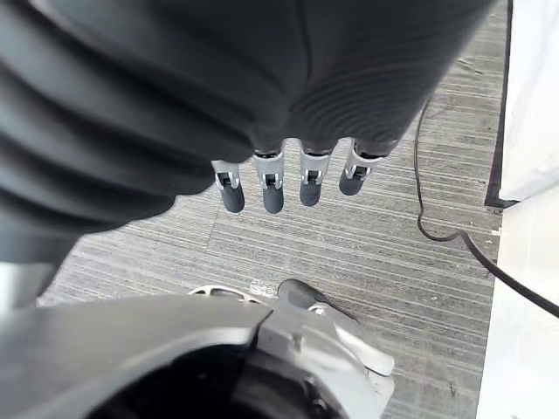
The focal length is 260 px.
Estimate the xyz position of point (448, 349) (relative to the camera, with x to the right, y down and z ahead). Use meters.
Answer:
(0.337, 0.248, 0.505)

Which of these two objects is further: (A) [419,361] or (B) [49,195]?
(A) [419,361]

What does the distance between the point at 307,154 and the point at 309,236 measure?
0.459m

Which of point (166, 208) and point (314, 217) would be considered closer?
point (166, 208)

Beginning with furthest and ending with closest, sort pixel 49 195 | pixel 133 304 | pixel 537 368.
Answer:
pixel 537 368 > pixel 133 304 > pixel 49 195

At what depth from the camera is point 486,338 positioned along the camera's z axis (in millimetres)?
497

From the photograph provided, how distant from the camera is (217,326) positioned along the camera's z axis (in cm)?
8.0

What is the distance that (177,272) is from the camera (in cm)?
59.6

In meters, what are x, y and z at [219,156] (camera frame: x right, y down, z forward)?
(-0.015, -0.018, 0.075)

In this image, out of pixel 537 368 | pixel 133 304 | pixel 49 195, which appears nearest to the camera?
pixel 49 195

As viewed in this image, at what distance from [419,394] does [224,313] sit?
579 millimetres

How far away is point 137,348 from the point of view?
0.066 metres

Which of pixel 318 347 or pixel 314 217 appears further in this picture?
pixel 314 217

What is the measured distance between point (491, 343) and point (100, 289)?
80.7 centimetres

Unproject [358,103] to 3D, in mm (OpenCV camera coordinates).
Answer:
(25, -34, 76)

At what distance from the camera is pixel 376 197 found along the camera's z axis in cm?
57.7

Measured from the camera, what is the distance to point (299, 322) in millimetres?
88

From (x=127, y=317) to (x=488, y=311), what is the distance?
64.6cm

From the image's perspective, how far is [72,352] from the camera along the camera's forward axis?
6.3 cm

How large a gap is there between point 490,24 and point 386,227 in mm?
569

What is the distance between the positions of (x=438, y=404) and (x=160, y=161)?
25.50 inches

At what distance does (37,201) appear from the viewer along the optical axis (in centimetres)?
6.2

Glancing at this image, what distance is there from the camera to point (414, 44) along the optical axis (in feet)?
0.192
